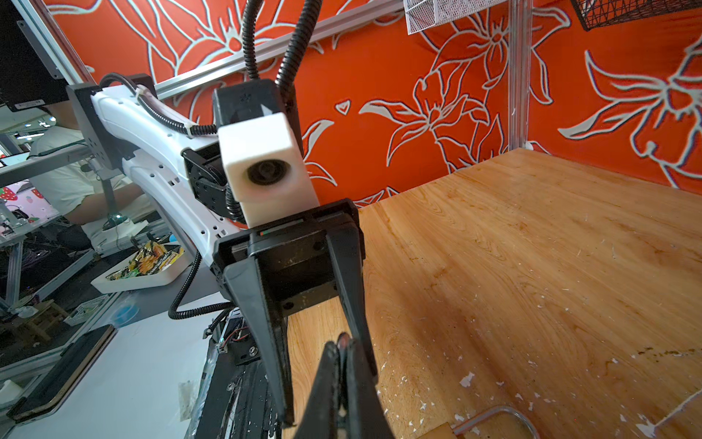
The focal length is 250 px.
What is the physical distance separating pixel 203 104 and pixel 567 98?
87.3 centimetres

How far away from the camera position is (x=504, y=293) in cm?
36.0

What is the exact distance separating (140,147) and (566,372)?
57.8 centimetres

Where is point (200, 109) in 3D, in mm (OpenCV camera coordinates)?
(-347, -232, 603)

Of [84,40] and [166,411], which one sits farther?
[84,40]

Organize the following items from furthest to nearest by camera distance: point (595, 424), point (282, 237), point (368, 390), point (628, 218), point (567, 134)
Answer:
point (567, 134)
point (628, 218)
point (595, 424)
point (282, 237)
point (368, 390)

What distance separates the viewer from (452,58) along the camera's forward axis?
0.649 metres

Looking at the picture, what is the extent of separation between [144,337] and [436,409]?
0.583m

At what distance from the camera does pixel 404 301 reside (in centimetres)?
40.2

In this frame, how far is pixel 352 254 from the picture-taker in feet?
0.495

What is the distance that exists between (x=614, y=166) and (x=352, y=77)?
2.006 ft

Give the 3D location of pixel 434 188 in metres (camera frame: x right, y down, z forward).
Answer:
(0.253, -0.058, 0.680)

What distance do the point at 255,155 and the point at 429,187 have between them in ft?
2.139

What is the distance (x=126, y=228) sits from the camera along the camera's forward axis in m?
1.149

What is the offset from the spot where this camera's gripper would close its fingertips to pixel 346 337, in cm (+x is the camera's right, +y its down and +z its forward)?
(0.3, -0.3, 0.5)

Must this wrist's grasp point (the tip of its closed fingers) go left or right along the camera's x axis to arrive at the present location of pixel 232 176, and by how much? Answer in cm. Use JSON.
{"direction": "left", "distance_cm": 4.8}

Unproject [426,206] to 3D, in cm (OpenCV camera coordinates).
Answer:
(21.0, -1.2, 61.6)

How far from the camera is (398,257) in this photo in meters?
0.494

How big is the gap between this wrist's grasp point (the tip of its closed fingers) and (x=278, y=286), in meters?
0.093

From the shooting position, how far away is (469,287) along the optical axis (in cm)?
38.7

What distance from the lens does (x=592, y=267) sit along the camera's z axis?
351mm

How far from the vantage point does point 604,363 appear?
26.0cm

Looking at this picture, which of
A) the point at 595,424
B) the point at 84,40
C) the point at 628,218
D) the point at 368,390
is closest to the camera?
the point at 368,390

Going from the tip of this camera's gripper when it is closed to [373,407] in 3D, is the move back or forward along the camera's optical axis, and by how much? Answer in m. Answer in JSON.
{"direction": "back", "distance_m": 0.031}

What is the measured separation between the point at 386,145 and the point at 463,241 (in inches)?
13.73

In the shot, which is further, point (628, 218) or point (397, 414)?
point (628, 218)
